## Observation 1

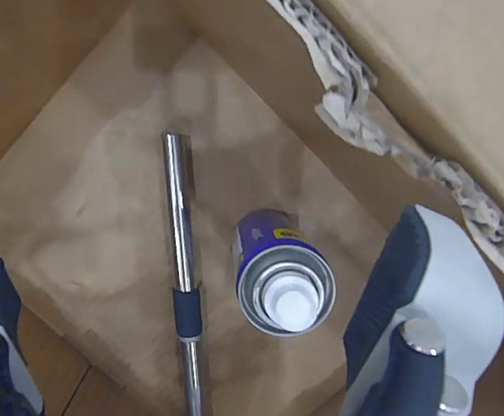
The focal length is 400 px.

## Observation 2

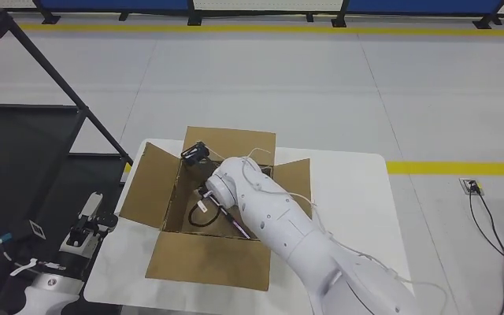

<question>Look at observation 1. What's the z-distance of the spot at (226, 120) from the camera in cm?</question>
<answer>The range from the camera to the spot at (226, 120) is 25.7 centimetres.</answer>
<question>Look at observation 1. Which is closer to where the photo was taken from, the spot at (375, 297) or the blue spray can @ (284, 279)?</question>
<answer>Comparing how far the spot at (375, 297) and the blue spray can @ (284, 279) are from the camera, the nearer is the spot at (375, 297).</answer>
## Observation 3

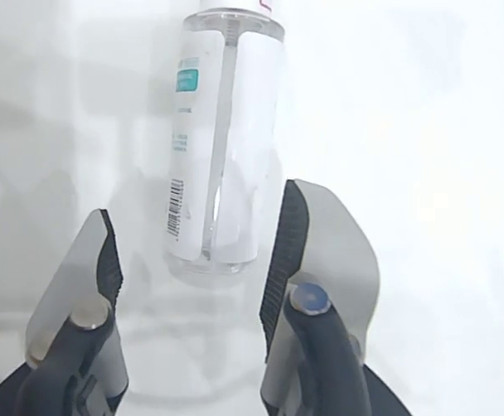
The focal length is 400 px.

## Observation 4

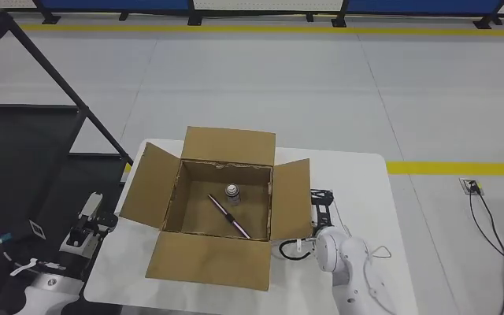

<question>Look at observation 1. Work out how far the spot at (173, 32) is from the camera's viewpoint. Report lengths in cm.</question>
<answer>The depth at the spot at (173, 32) is 24.2 centimetres.</answer>
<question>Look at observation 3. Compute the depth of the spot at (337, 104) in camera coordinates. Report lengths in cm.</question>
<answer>The camera is separated from the spot at (337, 104) by 17.8 centimetres.</answer>
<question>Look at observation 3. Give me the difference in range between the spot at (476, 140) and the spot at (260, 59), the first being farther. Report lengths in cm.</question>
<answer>The camera's distance to the spot at (476, 140) is greater than its distance to the spot at (260, 59) by 4.1 centimetres.</answer>
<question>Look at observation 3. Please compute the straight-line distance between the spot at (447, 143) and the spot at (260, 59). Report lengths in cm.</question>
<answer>The Euclidean distance from the spot at (447, 143) to the spot at (260, 59) measures 9.5 centimetres.</answer>
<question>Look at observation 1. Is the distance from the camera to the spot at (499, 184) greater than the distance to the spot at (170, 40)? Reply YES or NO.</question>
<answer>NO</answer>
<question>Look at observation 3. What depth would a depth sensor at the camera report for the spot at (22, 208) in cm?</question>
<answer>The spot at (22, 208) is at a depth of 18.7 centimetres.</answer>
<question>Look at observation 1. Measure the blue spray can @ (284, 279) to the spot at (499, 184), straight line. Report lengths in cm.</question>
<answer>The blue spray can @ (284, 279) and the spot at (499, 184) are 8.9 centimetres apart.</answer>
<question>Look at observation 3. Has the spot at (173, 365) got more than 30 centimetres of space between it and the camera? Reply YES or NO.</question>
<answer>NO</answer>
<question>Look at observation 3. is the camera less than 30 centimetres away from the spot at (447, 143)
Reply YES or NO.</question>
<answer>YES</answer>
